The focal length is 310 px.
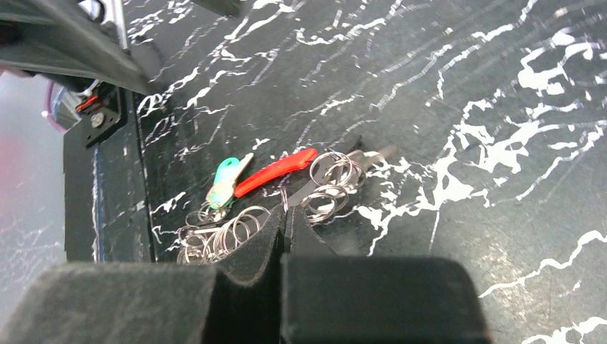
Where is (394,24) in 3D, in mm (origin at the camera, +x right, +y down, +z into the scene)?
(71, -117, 241)

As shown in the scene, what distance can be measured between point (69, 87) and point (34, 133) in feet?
0.443

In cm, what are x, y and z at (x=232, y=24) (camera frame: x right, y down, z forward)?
(-7.6, -16.1, 32.8)

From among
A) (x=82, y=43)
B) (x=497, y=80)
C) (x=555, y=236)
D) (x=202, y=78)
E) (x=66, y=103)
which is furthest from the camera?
(x=66, y=103)

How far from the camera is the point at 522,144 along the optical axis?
179 mm

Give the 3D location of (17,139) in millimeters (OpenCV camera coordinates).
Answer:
(-442, -55, 473)

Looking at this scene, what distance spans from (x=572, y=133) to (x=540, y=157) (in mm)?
20

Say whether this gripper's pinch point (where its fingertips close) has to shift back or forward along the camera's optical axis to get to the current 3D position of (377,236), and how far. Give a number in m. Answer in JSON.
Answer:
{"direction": "forward", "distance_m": 0.049}

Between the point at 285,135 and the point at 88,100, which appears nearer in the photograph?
the point at 285,135

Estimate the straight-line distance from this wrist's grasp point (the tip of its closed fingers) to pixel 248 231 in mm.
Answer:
103

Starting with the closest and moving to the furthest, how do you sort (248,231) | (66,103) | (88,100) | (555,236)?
(555,236) < (248,231) < (88,100) < (66,103)

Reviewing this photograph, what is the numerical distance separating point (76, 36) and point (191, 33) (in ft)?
0.920

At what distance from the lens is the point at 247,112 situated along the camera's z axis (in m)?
0.280

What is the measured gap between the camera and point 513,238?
16.7cm

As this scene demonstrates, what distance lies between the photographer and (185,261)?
0.851 ft

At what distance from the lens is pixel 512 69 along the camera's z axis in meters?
0.193

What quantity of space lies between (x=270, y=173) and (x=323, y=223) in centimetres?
5.5

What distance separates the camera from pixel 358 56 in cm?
24.6

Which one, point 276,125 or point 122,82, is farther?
point 276,125

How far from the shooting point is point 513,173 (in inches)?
6.95

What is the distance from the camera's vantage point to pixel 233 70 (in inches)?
12.01

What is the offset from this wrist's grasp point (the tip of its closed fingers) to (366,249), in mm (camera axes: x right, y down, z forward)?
(48, 30, 50)

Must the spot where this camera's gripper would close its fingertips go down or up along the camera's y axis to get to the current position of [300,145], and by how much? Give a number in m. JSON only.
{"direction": "up", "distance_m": 0.041}

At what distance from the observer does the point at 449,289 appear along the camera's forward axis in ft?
0.104

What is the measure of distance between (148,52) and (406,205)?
0.364 metres

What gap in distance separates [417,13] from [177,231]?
10.51 inches

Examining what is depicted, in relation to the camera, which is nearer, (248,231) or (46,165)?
(248,231)
